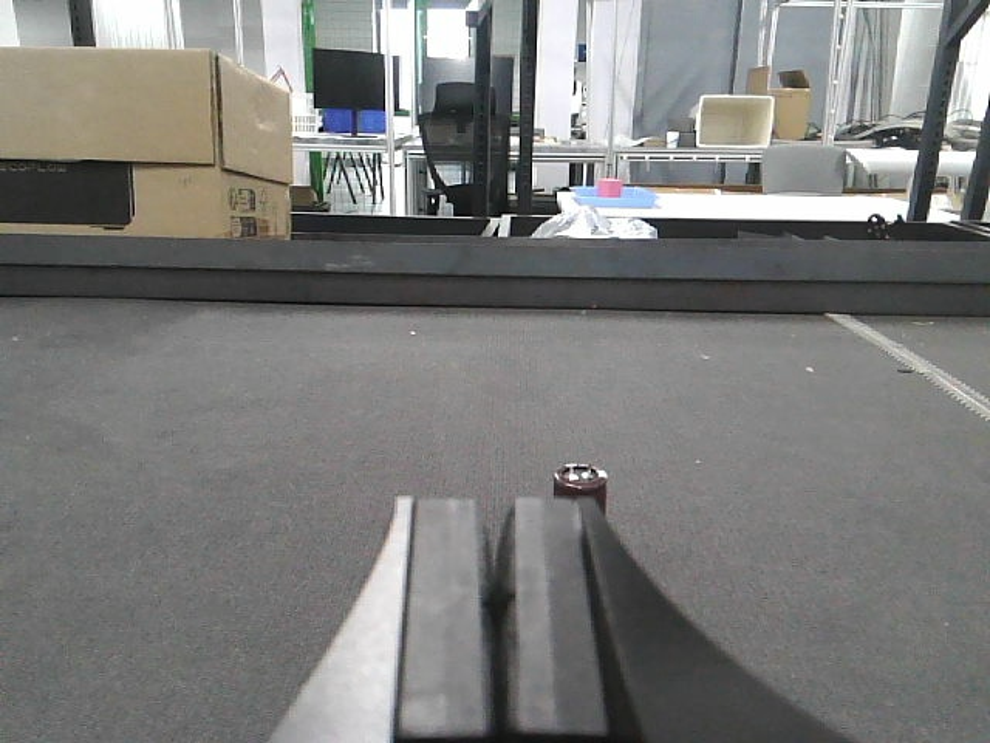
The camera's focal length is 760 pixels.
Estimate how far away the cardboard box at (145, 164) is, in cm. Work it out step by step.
True size ≈ 21.2 cm
Endpoints: (144, 234), (147, 50)
Apparent size = √((147 − 144)² + (234 − 50)²) = 184 px
Distance from the camera = focal length × true size / apparent size = 760 × 21.2 / 184 = 87.6 cm
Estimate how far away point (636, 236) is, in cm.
159.0
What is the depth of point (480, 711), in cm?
7.6
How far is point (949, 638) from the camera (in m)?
0.36
